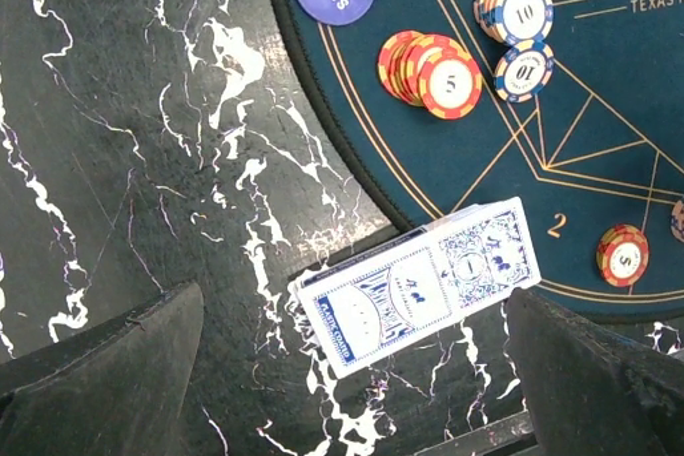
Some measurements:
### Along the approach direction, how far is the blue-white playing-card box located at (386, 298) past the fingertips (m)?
0.095m

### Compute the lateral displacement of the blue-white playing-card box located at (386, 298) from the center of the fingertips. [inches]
0.7in right

